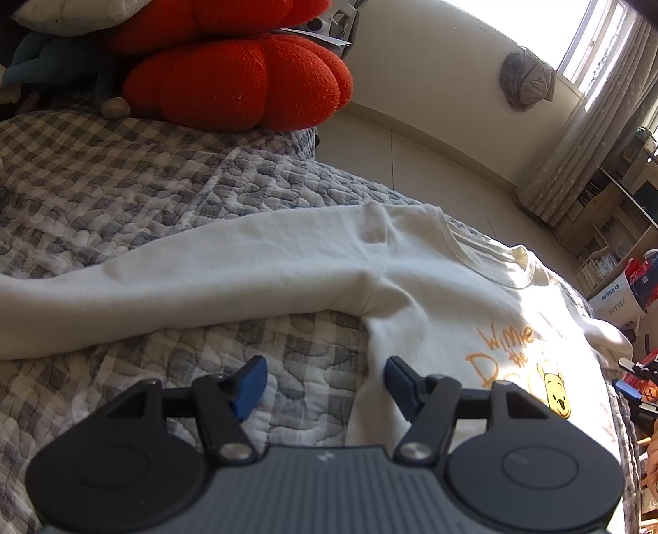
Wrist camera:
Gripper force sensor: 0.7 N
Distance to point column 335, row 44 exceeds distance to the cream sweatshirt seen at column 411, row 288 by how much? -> Approximately 27.0 cm.
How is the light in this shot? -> Bright daylight comes through the window at the upper right and washes out part of the view.
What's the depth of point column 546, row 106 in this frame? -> Somewhere near 148.5 cm.
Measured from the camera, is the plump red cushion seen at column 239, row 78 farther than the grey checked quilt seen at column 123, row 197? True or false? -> True
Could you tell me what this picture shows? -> A pale long-sleeved top with a yellow cartoon character on it is spread out on a checked quilt in a sunlit room, with a dark gripper in the foreground and plump red cushions behind.
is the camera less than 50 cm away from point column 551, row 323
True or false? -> True
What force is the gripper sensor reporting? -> 0.7 N
